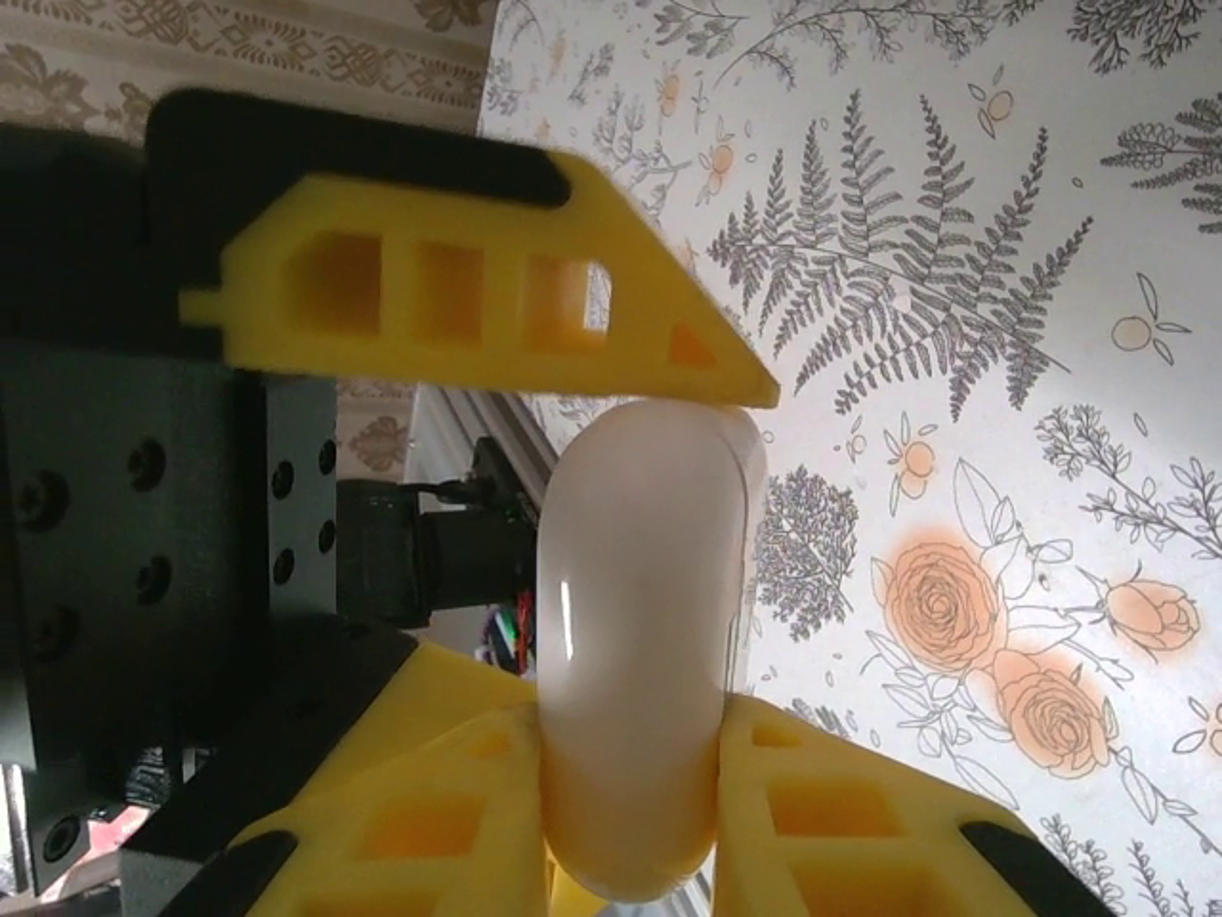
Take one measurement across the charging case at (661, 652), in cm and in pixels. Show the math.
Real size ~ 2.1 cm
Edges: (537, 635), (732, 663)
Size in the image = sqrt((732 - 537)**2 + (663 - 635)**2) = 197 px
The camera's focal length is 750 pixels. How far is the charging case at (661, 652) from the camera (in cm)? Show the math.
Distance = focal length * real size / size in the image = 750 * 2.1 / 197 = 8.0 cm
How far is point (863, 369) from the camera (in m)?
0.244
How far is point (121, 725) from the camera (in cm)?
9.9
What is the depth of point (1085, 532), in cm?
18.4
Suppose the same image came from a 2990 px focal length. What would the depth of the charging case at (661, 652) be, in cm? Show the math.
Distance = focal length * real size / size in the image = 2990 * 2.1 / 197 = 31.9 cm
